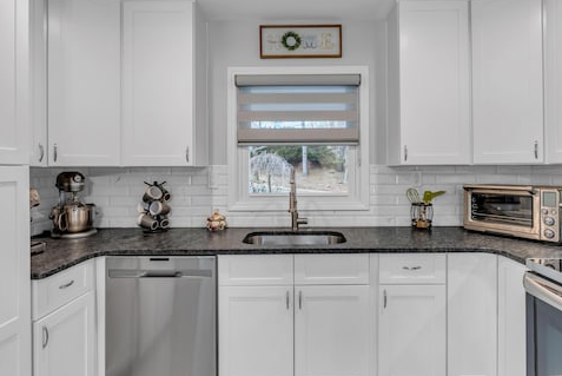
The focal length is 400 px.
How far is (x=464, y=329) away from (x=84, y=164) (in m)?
2.33

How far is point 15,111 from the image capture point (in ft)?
5.12

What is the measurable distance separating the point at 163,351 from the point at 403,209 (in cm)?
176

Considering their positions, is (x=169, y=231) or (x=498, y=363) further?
(x=169, y=231)

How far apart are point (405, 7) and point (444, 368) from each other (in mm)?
2104

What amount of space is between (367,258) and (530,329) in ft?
2.64

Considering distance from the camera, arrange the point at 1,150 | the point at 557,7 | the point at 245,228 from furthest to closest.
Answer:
1. the point at 245,228
2. the point at 557,7
3. the point at 1,150

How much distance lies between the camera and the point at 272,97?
2.80m

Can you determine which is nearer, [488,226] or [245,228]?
[488,226]

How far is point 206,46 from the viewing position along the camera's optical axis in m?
2.78

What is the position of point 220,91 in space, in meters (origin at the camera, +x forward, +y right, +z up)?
(2.84, -0.43, 0.69)

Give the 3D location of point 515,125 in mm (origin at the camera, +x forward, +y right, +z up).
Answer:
(2169, 1332, 355)

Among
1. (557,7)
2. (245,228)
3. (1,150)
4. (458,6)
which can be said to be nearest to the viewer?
(1,150)

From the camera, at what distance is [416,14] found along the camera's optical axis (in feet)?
7.76

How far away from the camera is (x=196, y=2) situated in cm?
248

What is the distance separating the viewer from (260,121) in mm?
2815

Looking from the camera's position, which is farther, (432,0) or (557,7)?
(432,0)

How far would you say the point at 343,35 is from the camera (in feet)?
9.04

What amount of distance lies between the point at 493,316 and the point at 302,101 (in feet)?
5.79

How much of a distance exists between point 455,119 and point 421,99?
9.6 inches

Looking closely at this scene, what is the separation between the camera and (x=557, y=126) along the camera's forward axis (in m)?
1.98

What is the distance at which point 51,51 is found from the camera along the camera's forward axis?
2.22m

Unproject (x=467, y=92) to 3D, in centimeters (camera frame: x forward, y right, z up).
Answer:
(235, 114, 59)
